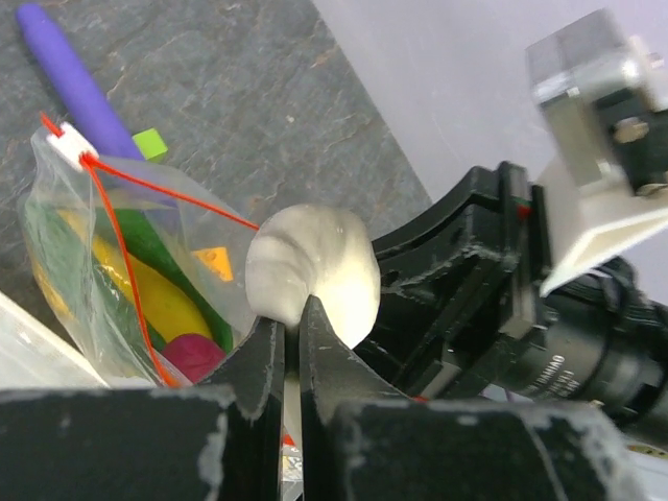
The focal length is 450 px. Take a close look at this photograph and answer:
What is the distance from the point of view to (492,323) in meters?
0.169

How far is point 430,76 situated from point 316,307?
0.553 m

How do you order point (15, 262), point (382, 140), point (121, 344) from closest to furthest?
point (121, 344) < point (15, 262) < point (382, 140)

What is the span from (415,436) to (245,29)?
0.579m

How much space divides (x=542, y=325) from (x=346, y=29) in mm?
601

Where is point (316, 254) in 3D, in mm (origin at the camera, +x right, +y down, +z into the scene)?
(-5, 1, 136)

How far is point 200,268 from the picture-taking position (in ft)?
1.047

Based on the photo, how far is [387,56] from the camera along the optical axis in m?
0.627

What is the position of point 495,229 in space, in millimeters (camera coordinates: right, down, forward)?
(55, -7, 158)

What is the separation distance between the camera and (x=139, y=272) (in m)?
0.310

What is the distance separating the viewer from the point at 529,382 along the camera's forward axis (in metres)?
0.175

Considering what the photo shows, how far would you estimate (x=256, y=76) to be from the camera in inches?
20.54

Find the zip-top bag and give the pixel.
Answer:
(75, 266)

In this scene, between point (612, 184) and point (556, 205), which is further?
point (556, 205)

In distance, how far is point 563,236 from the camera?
147 mm

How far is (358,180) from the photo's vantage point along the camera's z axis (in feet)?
1.906

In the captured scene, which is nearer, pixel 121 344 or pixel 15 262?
pixel 121 344

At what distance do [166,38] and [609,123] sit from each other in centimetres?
46.4
